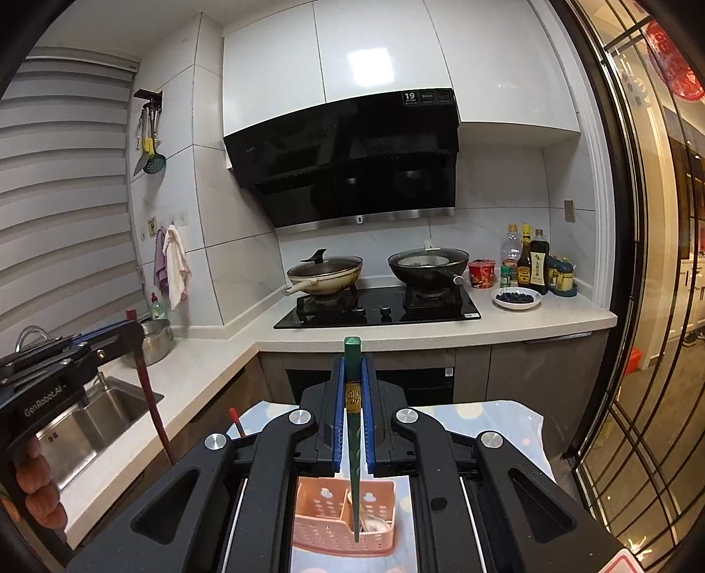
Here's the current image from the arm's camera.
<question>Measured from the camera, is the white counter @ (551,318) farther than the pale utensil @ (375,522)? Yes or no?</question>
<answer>yes</answer>
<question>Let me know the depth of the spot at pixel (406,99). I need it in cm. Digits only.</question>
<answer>73.2</answer>
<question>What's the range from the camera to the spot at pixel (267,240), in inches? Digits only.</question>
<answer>51.4</answer>
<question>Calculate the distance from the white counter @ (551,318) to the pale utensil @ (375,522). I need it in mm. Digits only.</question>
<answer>823</answer>
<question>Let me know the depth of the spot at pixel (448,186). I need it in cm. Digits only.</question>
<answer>105.7</answer>
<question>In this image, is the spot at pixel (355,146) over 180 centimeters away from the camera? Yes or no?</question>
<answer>no</answer>
